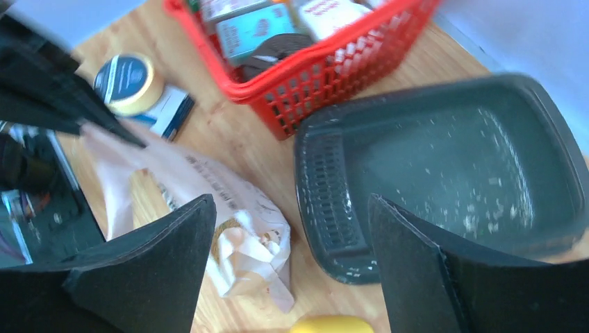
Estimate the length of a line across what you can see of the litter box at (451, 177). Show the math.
Actual size ≈ 35.3 cm
Edge pixels: (298, 202), (582, 156)
Size in the image = √((582 - 298)² + (202 - 156)²) = 288 px
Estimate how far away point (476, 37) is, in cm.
53.9
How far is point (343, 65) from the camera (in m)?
0.37
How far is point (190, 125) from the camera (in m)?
0.55
